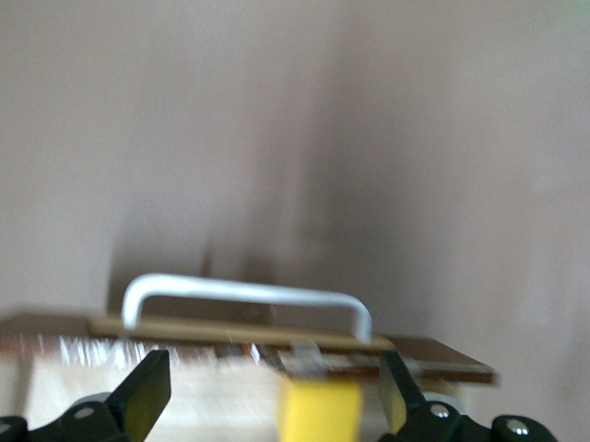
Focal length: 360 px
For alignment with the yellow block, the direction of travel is right.
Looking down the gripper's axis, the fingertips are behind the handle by 0.13 m.
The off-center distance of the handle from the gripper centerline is 0.11 m to the left.
